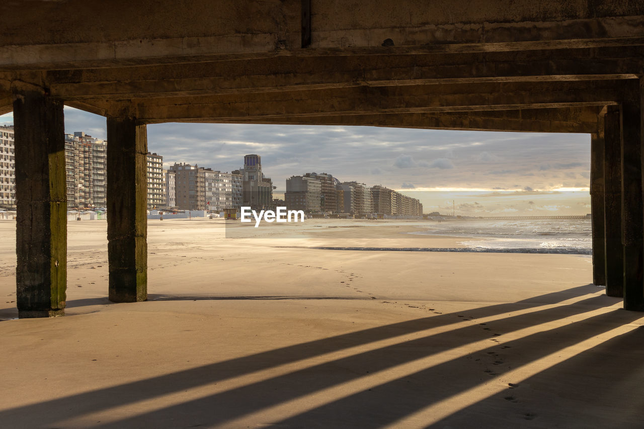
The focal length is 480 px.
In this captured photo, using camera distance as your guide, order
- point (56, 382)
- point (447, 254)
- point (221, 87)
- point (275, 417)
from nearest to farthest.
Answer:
1. point (275, 417)
2. point (56, 382)
3. point (221, 87)
4. point (447, 254)

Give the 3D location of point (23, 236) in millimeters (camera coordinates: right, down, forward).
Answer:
(-5849, 434, 9500)

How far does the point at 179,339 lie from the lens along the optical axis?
25.7 feet

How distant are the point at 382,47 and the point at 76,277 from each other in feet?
45.0

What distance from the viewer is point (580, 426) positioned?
15.3ft

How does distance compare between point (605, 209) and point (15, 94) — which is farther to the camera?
point (605, 209)

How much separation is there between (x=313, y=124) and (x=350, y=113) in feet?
8.78

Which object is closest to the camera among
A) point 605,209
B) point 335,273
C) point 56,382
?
point 56,382

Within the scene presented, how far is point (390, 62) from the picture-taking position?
8.45 m

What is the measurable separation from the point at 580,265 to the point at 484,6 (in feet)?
54.9

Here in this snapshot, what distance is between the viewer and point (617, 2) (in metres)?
5.98

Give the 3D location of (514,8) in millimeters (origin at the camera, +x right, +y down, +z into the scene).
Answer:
(2463, -2640, 6207)

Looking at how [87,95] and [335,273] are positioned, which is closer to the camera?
[87,95]

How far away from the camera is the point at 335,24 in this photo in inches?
257

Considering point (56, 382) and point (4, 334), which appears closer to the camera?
point (56, 382)

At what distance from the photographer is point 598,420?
4773 millimetres

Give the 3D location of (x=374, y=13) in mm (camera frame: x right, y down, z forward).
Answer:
(700, -2671, 6453)

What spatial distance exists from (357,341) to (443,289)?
22.2 ft

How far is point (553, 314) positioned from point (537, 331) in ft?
6.54

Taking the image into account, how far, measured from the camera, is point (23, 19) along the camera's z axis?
7.57 metres

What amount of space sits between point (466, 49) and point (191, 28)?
3.87 m

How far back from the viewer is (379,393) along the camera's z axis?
17.9 ft

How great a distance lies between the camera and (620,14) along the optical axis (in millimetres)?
5977
